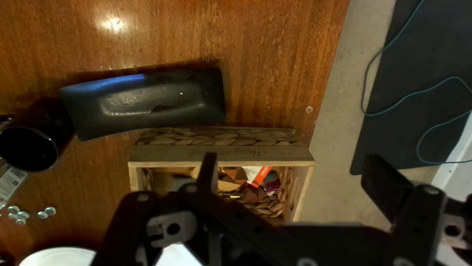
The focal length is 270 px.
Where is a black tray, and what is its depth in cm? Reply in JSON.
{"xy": [147, 105], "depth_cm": 46.8}
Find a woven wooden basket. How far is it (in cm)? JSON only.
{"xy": [236, 157], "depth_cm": 43.7}
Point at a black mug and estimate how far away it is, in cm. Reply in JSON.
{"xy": [27, 147], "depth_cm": 42.0}
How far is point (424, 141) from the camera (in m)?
1.693
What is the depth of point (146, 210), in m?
0.099
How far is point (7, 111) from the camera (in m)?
0.455
